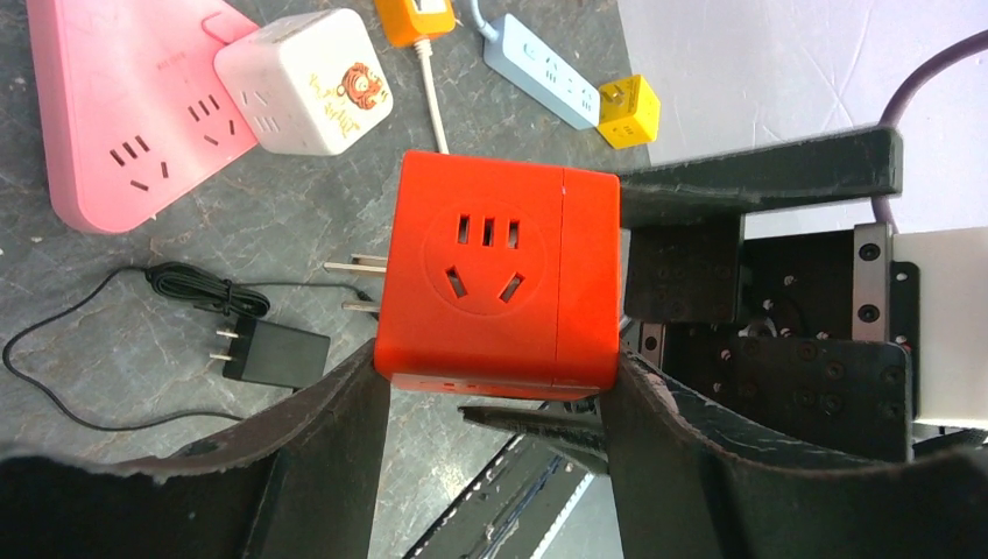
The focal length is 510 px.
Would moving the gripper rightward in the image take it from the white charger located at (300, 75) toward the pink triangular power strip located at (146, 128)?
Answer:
no
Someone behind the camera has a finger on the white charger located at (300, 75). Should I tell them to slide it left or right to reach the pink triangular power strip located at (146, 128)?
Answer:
left
